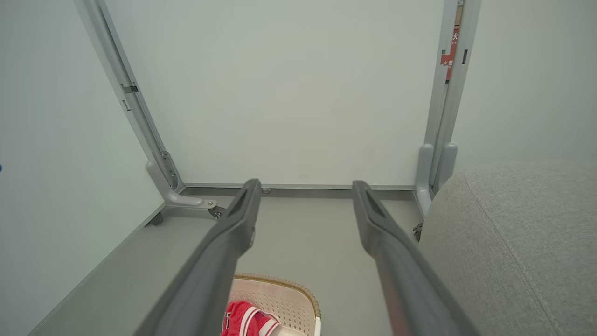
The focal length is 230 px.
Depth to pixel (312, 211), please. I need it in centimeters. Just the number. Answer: 84.7
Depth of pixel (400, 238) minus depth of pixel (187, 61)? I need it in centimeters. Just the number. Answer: -63.8
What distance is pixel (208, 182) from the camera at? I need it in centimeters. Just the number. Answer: 96.2
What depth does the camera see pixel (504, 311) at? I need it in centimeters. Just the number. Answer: 22.6
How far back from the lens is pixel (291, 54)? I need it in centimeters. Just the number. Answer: 64.9
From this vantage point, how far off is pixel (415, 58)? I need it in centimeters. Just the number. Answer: 59.4
